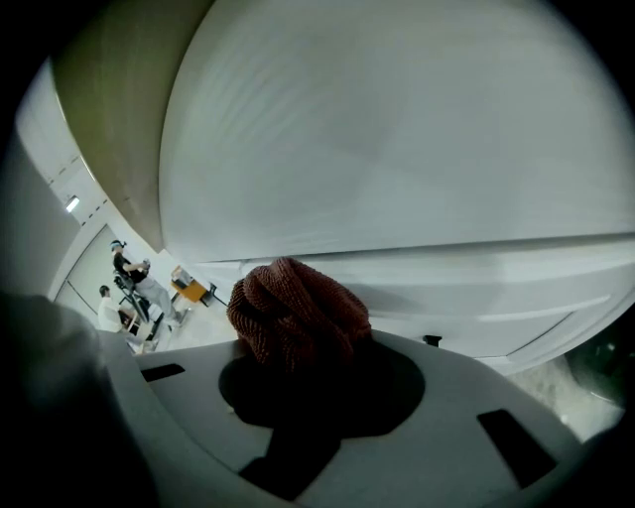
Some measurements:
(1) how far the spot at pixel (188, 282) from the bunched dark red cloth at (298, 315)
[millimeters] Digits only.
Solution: 2092
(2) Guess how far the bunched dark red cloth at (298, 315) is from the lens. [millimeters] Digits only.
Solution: 70
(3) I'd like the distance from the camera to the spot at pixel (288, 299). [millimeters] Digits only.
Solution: 71
